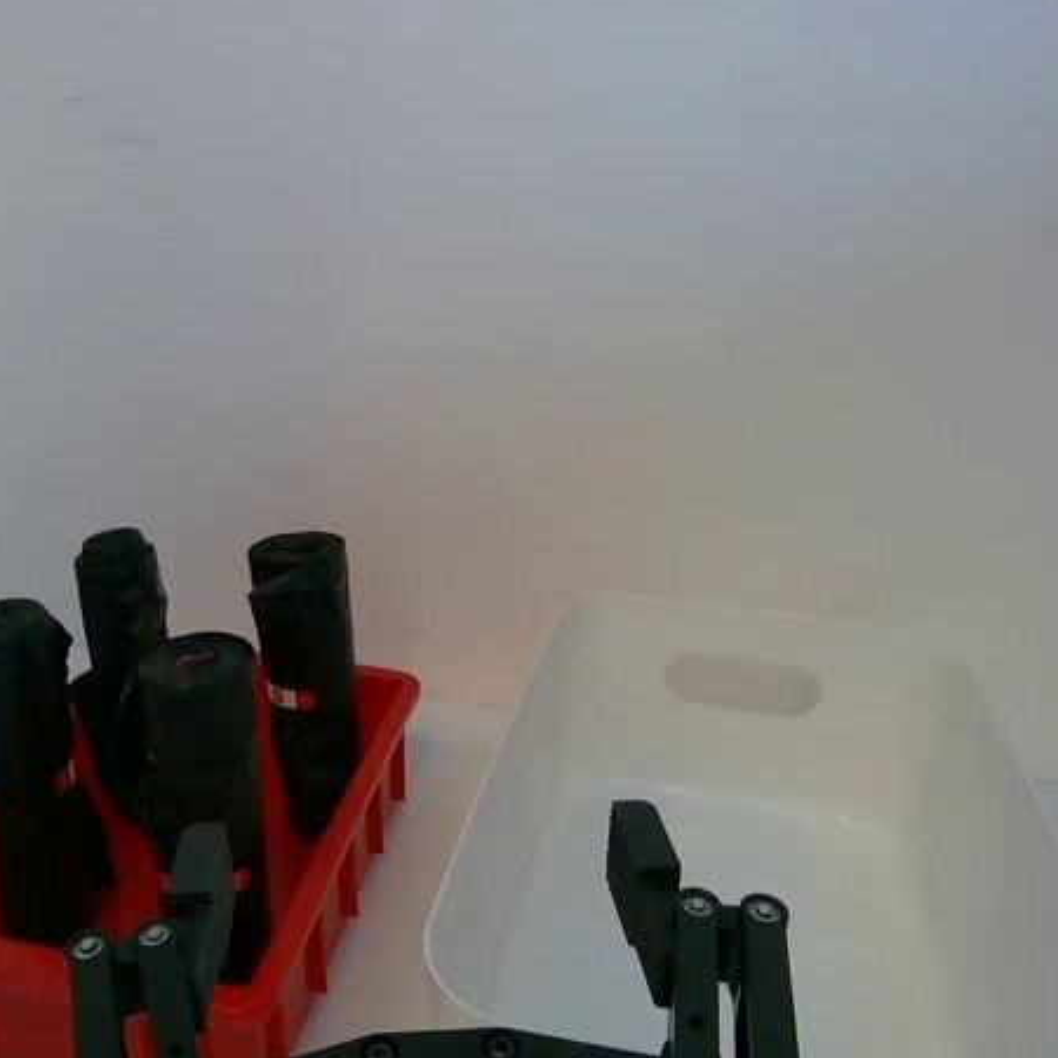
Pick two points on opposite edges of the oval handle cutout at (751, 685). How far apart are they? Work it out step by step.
Real size ≈ 7.9 cm
Edge pixels: (665, 671), (820, 697)
Size in the image = √((820 - 665)² + (697 - 671)²) = 157 px
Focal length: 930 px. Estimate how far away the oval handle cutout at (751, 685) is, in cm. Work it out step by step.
Distance = focal length × real size / size in the image = 930 × 7.9 / 157 = 46.8 cm
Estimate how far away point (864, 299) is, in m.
0.462
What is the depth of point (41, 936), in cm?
40.5
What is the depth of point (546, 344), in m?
0.516
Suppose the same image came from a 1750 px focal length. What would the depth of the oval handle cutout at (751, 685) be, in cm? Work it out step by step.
Distance = focal length × real size / size in the image = 1750 × 7.9 / 157 = 88.1 cm
